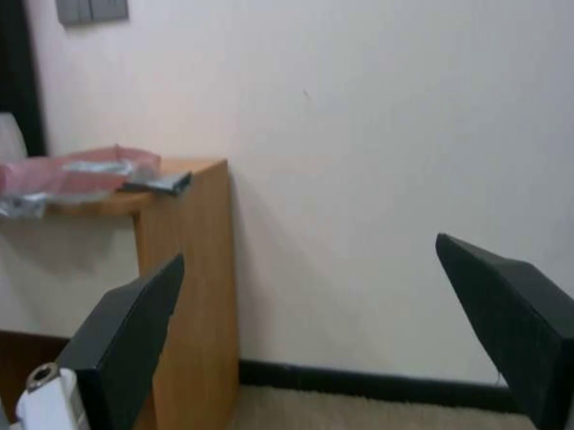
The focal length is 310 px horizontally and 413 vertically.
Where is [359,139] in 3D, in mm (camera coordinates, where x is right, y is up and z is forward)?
(152, 120, 656)

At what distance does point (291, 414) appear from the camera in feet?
2.359

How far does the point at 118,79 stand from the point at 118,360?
77.0cm

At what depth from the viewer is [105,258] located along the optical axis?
42.3cm

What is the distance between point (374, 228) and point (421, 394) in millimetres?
327

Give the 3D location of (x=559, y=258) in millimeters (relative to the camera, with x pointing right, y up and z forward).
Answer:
(562, -67, 633)

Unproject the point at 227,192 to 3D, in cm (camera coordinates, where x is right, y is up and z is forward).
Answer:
(-13.6, 3.8, 70.4)

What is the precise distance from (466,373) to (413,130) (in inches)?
17.43

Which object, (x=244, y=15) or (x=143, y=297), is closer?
(x=143, y=297)

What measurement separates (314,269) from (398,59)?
38.0 centimetres

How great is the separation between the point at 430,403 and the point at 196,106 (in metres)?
0.754

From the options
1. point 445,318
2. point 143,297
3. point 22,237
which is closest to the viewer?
point 143,297

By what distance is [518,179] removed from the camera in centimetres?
61.8

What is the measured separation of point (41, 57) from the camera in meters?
0.736

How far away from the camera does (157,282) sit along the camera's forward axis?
10.6 cm

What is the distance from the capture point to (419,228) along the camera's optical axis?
669mm

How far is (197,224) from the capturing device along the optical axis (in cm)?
55.9

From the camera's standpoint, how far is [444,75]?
0.606 meters

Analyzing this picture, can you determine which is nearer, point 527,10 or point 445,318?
point 527,10

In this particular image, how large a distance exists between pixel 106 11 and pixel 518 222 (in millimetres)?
948

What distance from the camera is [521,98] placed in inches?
23.27

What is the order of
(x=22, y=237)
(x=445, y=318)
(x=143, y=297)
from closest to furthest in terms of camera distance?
(x=143, y=297) → (x=22, y=237) → (x=445, y=318)

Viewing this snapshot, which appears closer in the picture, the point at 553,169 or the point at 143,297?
the point at 143,297
